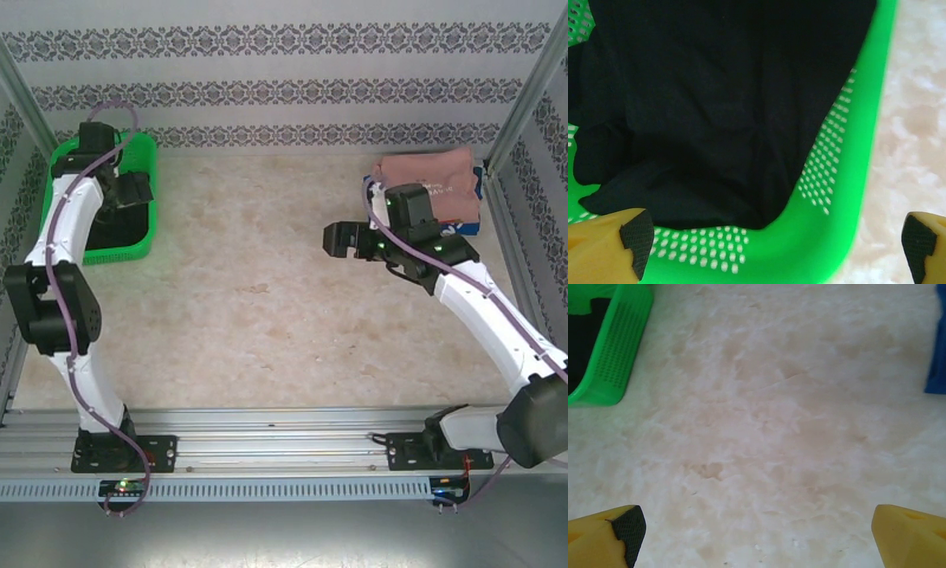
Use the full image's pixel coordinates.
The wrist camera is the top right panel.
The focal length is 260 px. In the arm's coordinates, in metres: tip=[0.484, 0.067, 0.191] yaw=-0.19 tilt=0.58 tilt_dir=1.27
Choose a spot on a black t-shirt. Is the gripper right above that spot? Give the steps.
Black t-shirt: pixel (713, 86)
Going straight down, the gripper lands at: (765, 186)
Offset right in the image ≈ -0.043 m
Offset up in the image ≈ 0.081 m
Image right, in the arm's axes = (cos(yaw), sin(yaw)) = (cos(-0.19), sin(-0.19)) = (0.982, -0.189)
Image up, in the arm's axes = (-sin(yaw), cos(yaw)) = (0.189, 0.982)
Move = offset right * image right + offset up * image up = -0.043 * (0.982, -0.189) + 0.081 * (0.189, 0.982) = (-0.027, 0.088) m
New position = tip + move = (0.484, 0.067) + (-0.027, 0.088) = (0.457, 0.155) m
Length of the move = sqrt((-0.027)^2 + 0.088^2) = 0.092 m
Lined up (within 0.02 m)? 0.092 >= 0.02, so no
